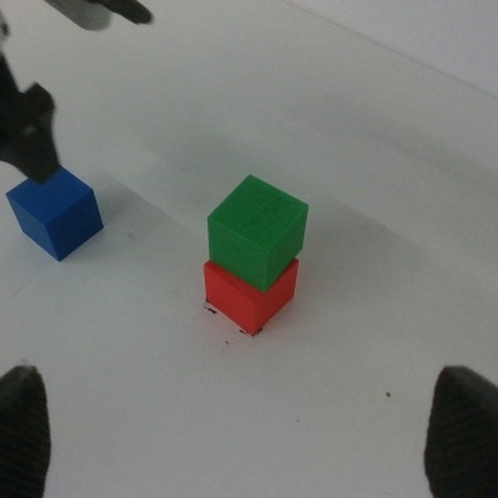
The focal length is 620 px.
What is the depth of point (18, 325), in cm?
49.0
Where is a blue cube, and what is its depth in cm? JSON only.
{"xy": [56, 205], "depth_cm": 49.8}
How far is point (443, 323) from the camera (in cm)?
48.0
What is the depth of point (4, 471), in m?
0.10
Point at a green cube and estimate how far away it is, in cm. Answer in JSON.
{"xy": [257, 219], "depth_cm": 40.8}
